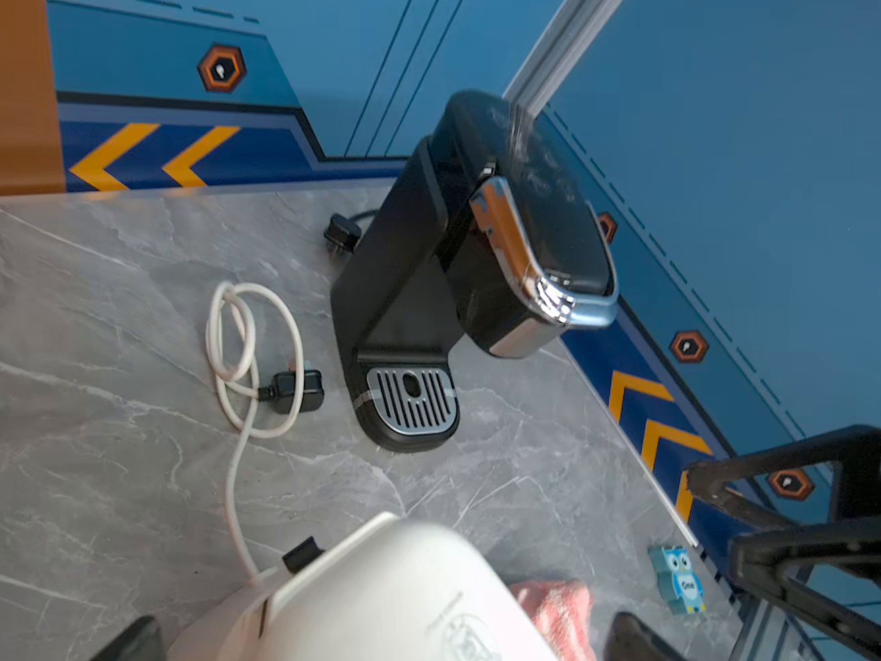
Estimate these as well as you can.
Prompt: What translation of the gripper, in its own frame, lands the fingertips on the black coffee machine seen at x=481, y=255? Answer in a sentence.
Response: To land the fingertips on the black coffee machine seen at x=481, y=255, translate the gripper 6.6 centimeters right, 1.8 centimeters up and 26.2 centimeters forward.

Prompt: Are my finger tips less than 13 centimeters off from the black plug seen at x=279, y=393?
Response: nope

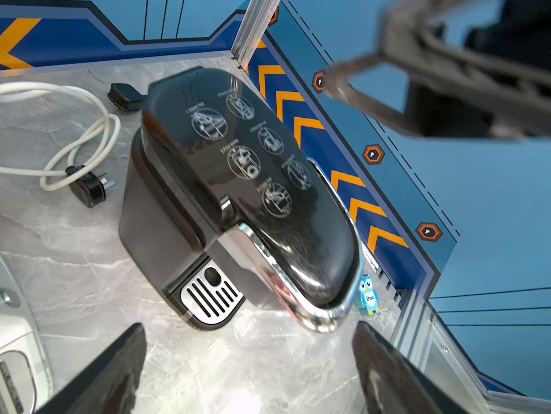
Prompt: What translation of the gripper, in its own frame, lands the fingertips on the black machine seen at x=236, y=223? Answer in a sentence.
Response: To land the fingertips on the black machine seen at x=236, y=223, translate the gripper 0.9 centimeters left, 1.2 centimeters up and 6.1 centimeters forward.

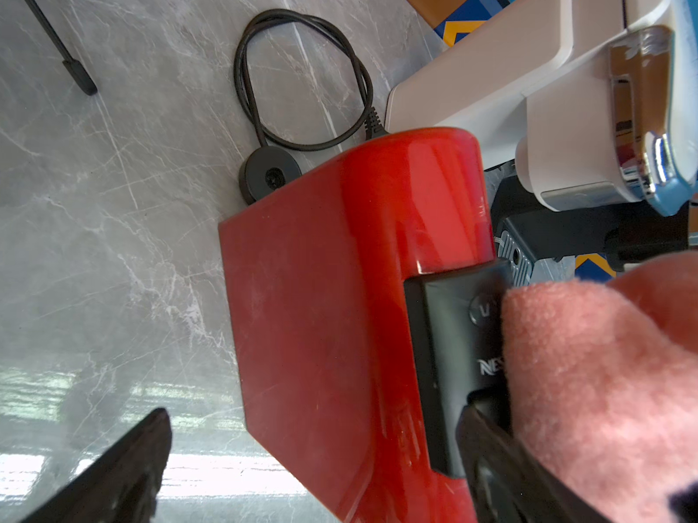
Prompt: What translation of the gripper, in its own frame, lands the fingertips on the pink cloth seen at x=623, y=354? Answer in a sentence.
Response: To land the fingertips on the pink cloth seen at x=623, y=354, translate the gripper 9.4 centimeters right, 2.3 centimeters up and 0.5 centimeters forward.

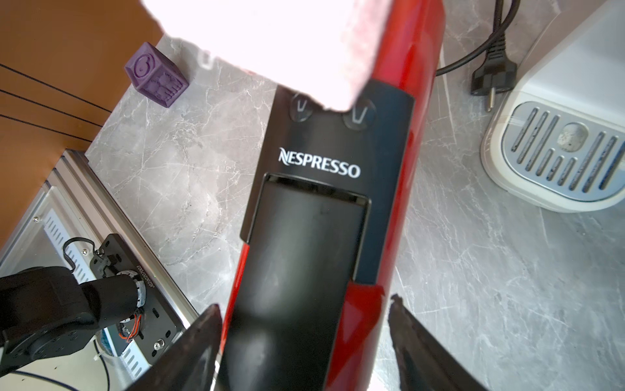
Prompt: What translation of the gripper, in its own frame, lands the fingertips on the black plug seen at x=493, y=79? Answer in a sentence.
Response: To land the fingertips on the black plug seen at x=493, y=79, translate the gripper 19.4 centimeters right, 8.3 centimeters up and 19.1 centimeters forward.

